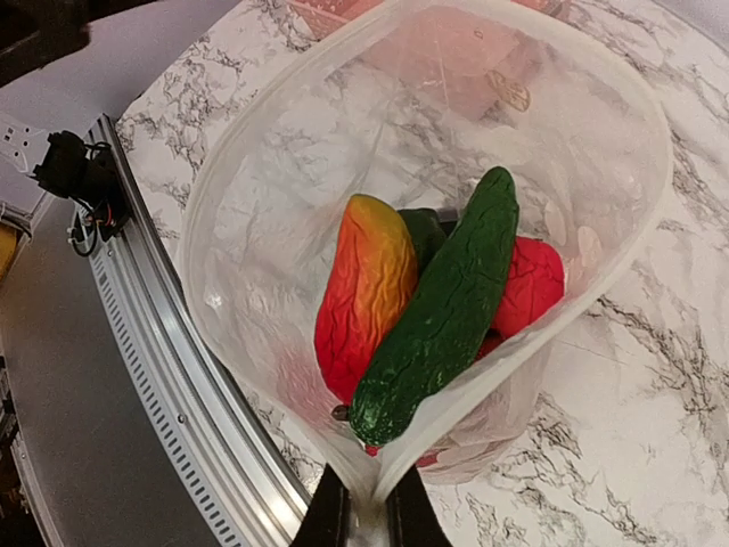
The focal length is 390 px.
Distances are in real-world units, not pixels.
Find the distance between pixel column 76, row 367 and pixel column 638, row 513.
709 mm
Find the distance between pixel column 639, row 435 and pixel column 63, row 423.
736 mm
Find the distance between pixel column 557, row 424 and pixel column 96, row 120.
891 mm
